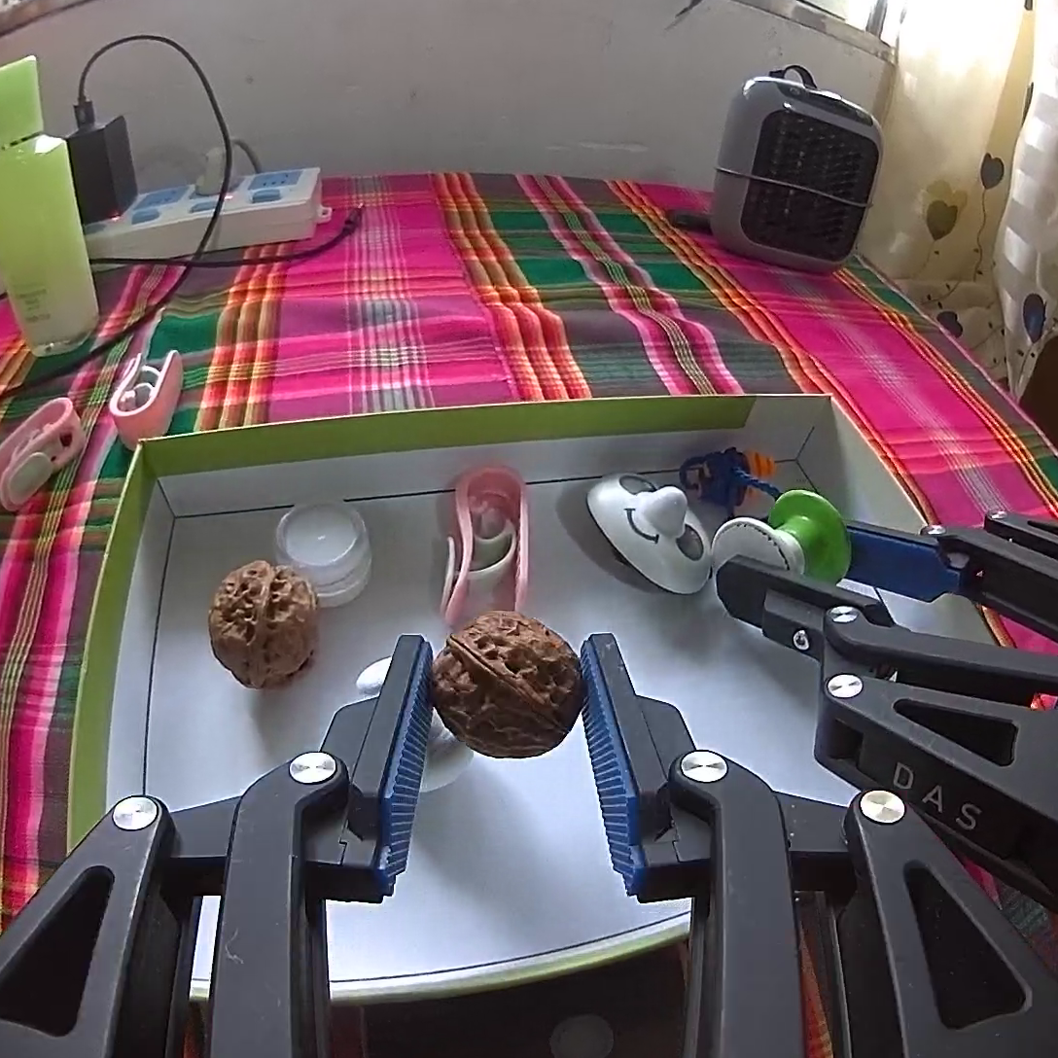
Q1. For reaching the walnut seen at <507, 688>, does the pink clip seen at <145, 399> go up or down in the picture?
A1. Down.

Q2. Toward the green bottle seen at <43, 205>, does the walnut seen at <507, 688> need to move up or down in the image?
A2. Up.

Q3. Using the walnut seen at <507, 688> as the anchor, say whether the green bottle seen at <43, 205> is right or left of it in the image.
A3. Left.

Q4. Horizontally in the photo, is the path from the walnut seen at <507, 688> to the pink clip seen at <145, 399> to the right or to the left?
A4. Left.

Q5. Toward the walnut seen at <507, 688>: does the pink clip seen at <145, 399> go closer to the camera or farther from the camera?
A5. Closer.

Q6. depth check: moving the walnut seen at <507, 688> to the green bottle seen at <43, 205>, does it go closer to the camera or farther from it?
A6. Farther.

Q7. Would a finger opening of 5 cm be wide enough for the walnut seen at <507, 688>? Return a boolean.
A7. True

